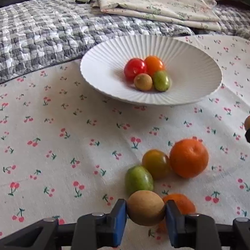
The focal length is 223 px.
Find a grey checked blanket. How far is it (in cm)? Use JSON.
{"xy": [0, 42], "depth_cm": 31.9}
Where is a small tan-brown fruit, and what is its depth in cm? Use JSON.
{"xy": [145, 207], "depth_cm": 14.1}
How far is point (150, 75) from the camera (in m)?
0.332
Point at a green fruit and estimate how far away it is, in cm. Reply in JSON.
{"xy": [139, 179], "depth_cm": 20.4}
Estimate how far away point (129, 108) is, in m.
0.299
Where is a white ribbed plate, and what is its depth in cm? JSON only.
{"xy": [102, 77], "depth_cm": 30.2}
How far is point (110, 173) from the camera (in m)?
0.233
